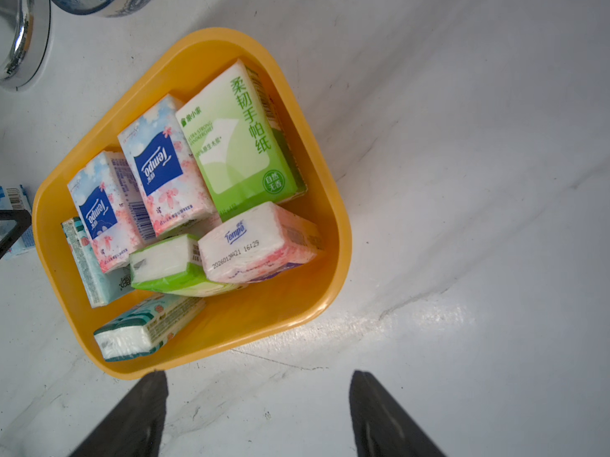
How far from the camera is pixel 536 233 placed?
0.608 feet

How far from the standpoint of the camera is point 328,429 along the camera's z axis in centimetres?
24.1

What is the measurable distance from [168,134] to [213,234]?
0.221ft

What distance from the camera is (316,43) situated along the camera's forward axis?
0.19m

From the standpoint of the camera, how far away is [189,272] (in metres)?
0.16

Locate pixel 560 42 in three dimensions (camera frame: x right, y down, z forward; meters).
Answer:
(0.128, -0.089, 0.167)

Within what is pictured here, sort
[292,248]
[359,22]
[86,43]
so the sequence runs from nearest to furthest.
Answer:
[292,248] < [359,22] < [86,43]

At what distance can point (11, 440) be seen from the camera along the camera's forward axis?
0.39m

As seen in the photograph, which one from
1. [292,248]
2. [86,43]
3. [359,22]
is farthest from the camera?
[86,43]

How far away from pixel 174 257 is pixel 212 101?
0.09m

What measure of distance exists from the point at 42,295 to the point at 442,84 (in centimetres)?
46.6

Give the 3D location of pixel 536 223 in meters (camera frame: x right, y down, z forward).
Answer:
(0.129, -0.002, 0.184)

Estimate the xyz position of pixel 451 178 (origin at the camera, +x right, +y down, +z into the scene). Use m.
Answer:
(0.087, -0.029, 0.189)

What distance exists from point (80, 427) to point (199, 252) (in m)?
0.38

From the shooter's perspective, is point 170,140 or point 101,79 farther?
point 101,79

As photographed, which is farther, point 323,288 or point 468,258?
point 468,258

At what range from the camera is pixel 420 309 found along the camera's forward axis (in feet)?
0.68

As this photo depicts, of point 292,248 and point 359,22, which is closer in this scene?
point 292,248

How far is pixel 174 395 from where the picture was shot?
0.28 metres

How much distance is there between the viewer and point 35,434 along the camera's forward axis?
0.37m

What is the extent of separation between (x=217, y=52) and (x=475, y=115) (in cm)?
15.1

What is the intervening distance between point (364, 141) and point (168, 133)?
127mm

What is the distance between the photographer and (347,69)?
18.9 centimetres
